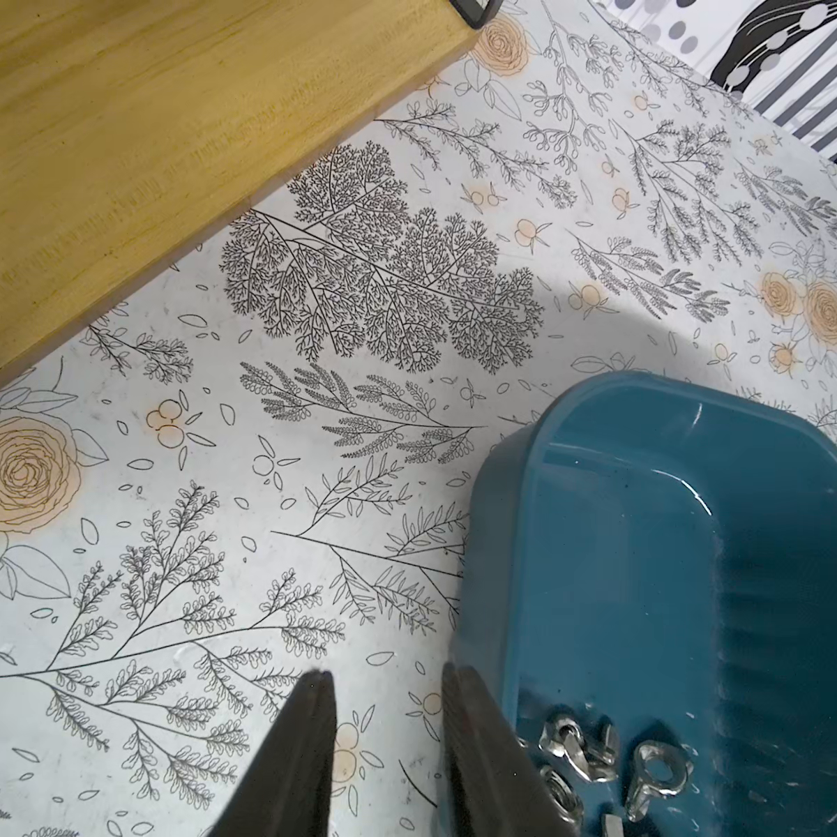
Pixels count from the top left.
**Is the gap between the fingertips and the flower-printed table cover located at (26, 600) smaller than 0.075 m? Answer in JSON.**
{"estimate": false}

